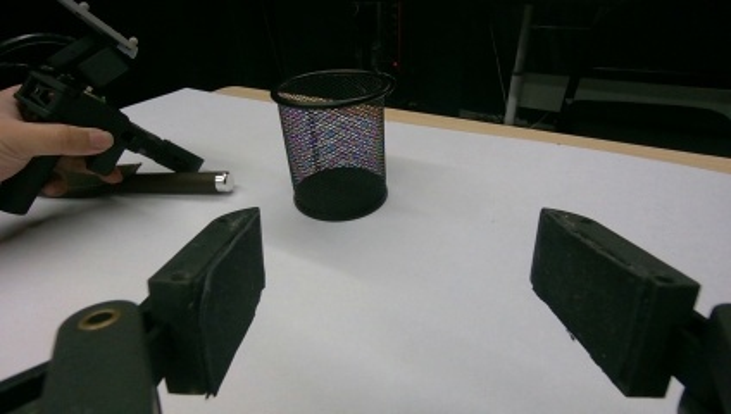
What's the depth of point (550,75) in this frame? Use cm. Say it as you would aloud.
One hundred fifty-five centimetres.
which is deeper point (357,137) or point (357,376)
Point (357,137).
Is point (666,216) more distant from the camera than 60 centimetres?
No.
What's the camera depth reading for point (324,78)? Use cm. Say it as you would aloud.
Thirty-two centimetres.
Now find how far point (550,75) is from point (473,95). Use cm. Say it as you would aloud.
Fifty centimetres.
